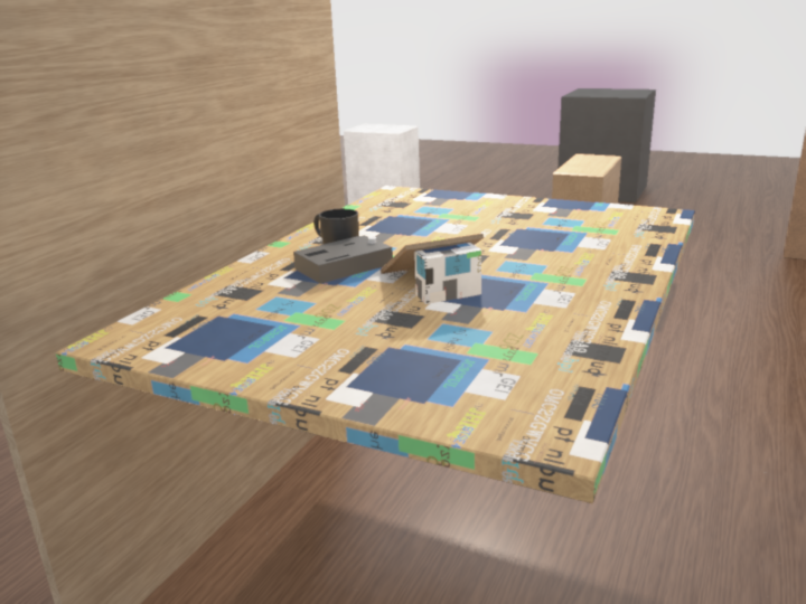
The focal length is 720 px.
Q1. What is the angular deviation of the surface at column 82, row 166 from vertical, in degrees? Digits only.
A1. 0

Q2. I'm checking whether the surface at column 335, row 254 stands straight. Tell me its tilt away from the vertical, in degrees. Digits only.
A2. 89

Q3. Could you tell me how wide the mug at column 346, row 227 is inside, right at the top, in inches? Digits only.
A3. 2.7

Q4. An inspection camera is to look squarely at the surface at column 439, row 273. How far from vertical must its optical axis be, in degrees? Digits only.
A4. 90

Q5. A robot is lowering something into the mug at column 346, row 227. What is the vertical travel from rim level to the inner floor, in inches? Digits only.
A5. 2.4

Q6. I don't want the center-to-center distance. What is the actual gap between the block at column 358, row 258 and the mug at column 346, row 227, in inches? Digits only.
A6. 0.5

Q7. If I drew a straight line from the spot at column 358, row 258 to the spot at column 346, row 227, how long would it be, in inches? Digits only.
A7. 4.5

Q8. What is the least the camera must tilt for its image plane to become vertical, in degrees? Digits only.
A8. 23

